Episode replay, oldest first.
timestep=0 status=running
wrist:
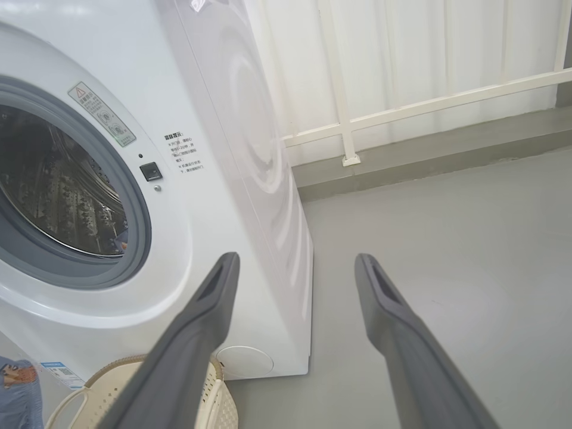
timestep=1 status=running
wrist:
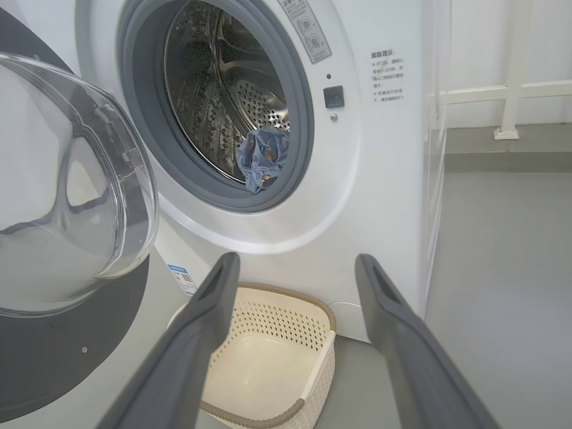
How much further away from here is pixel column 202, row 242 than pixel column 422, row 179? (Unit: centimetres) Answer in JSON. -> {"result_cm": 26.4}
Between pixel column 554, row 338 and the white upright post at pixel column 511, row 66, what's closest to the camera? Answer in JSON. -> {"result": "pixel column 554, row 338"}
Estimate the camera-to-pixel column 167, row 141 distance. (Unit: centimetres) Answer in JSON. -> {"result_cm": 54.6}
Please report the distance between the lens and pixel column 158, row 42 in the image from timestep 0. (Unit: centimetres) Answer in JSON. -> {"result_cm": 28.7}
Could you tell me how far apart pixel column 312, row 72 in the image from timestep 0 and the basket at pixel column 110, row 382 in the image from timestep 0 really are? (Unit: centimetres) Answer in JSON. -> {"result_cm": 117.6}
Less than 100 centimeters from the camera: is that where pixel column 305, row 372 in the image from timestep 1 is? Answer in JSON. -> {"result": true}
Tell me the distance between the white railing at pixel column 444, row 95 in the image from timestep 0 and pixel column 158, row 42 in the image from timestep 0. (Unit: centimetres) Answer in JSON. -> {"result_cm": 119.2}
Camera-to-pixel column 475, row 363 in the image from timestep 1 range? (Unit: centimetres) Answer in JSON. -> {"result_cm": 48.2}
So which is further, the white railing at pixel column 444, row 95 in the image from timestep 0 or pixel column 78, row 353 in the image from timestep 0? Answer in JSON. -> {"result": "white railing at pixel column 444, row 95 in the image from timestep 0"}
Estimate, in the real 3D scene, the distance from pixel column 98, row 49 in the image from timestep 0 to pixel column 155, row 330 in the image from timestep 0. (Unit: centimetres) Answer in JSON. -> {"result_cm": 42.3}
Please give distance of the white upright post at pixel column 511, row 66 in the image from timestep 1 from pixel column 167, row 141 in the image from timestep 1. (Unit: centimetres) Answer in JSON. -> {"result_cm": 108.9}
